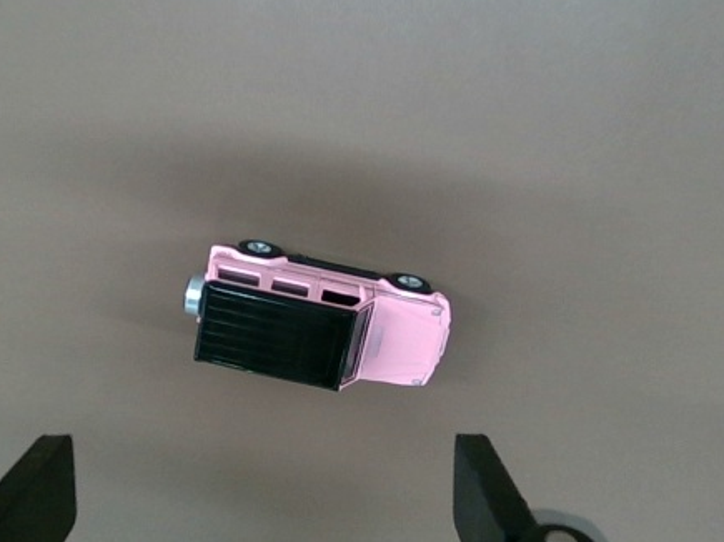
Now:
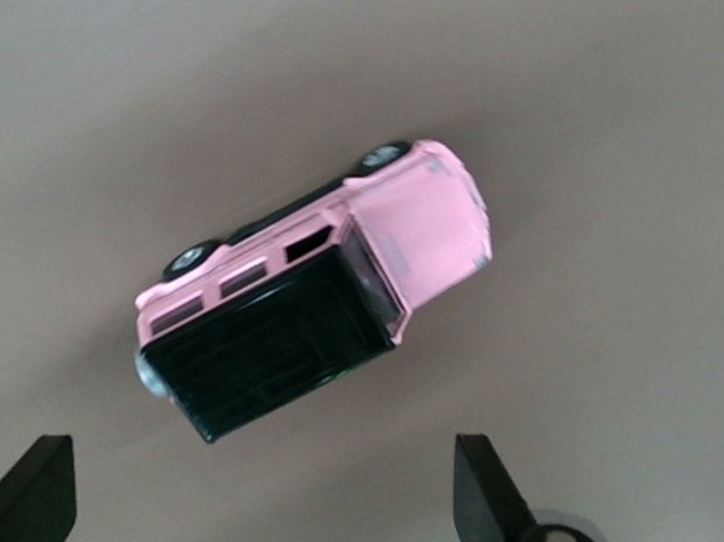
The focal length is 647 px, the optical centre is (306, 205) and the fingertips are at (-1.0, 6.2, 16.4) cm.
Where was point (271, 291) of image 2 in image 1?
[302, 308]
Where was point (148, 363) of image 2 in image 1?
[202, 290]
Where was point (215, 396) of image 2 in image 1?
[223, 338]
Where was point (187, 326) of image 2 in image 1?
[240, 288]
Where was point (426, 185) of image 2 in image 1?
[422, 319]
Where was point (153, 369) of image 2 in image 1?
[201, 296]
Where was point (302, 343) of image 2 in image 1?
[295, 348]
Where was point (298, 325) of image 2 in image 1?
[302, 337]
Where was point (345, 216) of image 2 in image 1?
[369, 300]
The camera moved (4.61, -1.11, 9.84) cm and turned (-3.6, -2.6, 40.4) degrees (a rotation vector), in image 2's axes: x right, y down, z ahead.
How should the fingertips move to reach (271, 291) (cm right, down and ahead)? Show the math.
In image 1: (302, 308)
Lens distortion: small
Corrected for the turn = (302, 308) rotated by (3.6, 2.6, -40.4) degrees = (383, 238)
Disparity in x = 383 - 271 = 112 px
Pixels from centre = 383 - 306 = 77 px
Depth = (focal length × move right - pixels from centre × move ahead) / disparity = (647 × 4.61 - 77 × 9.84) / 112 = (2982.67 - 757.68) / 112 = 2224.99 / 112 = 19.9 cm
Right of the camera = (x - centre x) × depth / focal length = (271 - 306) × 19.9 / 647 = -1.1 cm
Down from the camera = (y - centre y) × depth / focal length = (291 - 205) × 19.9 / 647 = 2.6 cm
From the fingertips = (right, down, depth) - fingertips = (-1.1, 2.6, 19.9) - (-1.0, 6.2, 16.4) = (-0.1, -3.6, 3.5) cm
Between the fingers? no
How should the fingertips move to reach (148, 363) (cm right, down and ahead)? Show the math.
In image 1: (202, 290)
Lens distortion: small
Corrected for the turn = (202, 290) rotated by (3.6, 2.6, -40.4) degrees = (295, 288)
Disparity in x = 295 - 148 = 147 px
Pixels from centre = 295 - 306 = -11 px
Depth = (focal length × move right - pixels from centre × move ahead) / disparity = (647 × 4.61 - (-11) × 9.84) / 147 = (2982.67 - (-108.24)) / 147 = 3090.91 / 147 = 21.0 cm
Right of the camera = (x - centre x) × depth / focal length = (148 - 306) × 21.0 / 647 = -5.1 cm
Down from the camera = (y - centre y) × depth / focal length = (363 - 205) × 21.0 / 647 = 5.1 cm
From the fingertips = (right, down, depth) - fingertips = (-5.1, 5.1, 21.0) - (-1.0, 6.2, 16.4) = (-4.1, -1.1, 4.6) cm
Between the fingers? no
